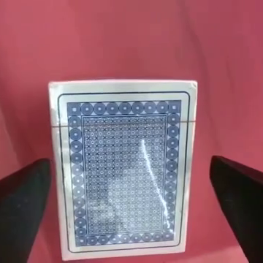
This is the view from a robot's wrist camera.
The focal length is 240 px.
The gap from the gripper tips to the blue-backed card pack at (x=122, y=167) is around 0.7 cm.
